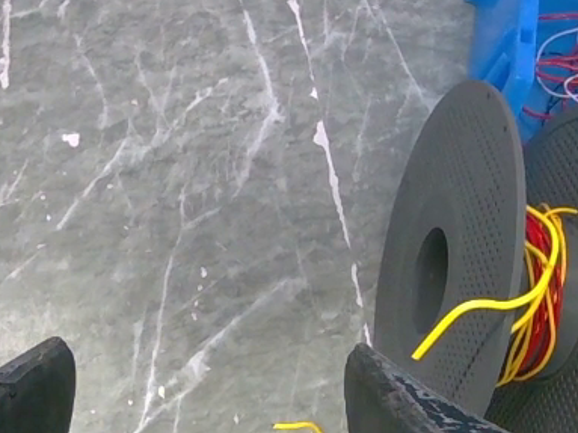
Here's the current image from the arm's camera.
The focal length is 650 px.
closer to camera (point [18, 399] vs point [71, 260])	point [18, 399]
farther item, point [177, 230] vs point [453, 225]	point [177, 230]
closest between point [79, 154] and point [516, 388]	point [516, 388]
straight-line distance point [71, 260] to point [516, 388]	279 millimeters
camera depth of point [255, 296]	426 millimeters
